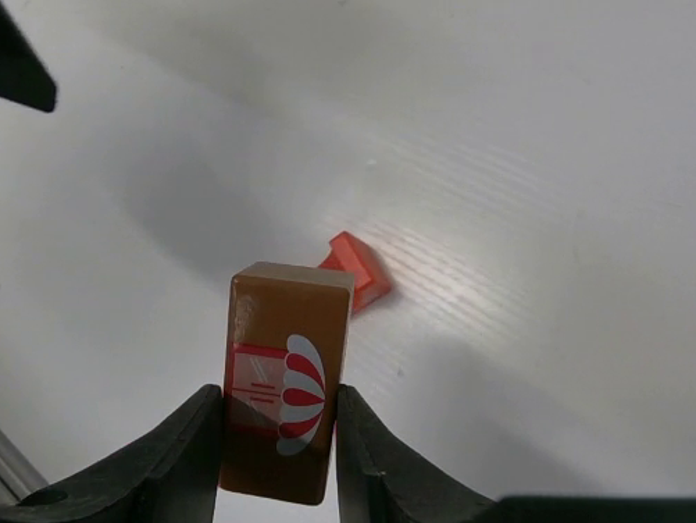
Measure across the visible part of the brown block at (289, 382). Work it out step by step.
Real size ≈ 2.9 cm
Endpoints: (225, 374), (336, 389)
Apparent size = √((336 − 225)² + (389 − 374)²) = 112 px
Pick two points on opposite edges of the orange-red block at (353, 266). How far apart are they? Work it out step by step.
Real size ≈ 3.6 cm
Endpoints: (333, 239), (376, 299)
Apparent size = √((376 − 333)² + (299 − 239)²) = 74 px
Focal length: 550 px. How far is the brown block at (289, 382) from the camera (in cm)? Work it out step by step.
Depth = focal length × real size / apparent size = 550 × 2.9 / 112 = 14.2 cm
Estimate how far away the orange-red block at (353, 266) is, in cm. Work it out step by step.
Depth = focal length × real size / apparent size = 550 × 3.6 / 74 = 26.8 cm
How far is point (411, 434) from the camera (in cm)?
26.4
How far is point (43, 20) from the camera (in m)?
0.398
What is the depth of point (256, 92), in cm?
31.5
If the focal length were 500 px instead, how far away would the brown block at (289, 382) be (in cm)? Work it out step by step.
Depth = focal length × real size / apparent size = 500 × 2.9 / 112 = 12.9 cm
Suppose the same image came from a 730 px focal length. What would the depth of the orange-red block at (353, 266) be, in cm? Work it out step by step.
Depth = focal length × real size / apparent size = 730 × 3.6 / 74 = 35.5 cm
